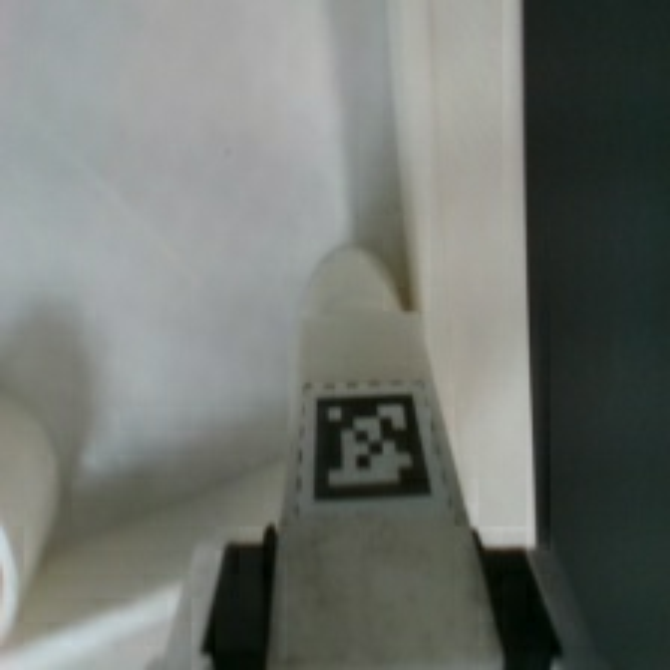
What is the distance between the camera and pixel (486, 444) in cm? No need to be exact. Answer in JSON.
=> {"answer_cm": 13}
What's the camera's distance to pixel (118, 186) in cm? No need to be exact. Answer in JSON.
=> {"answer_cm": 14}
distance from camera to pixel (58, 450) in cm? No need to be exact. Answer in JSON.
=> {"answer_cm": 15}
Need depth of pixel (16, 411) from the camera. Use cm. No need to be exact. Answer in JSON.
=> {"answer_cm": 15}
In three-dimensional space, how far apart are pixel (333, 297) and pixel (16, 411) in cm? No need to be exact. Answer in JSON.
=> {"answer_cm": 10}
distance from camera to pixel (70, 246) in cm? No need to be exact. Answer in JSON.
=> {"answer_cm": 14}
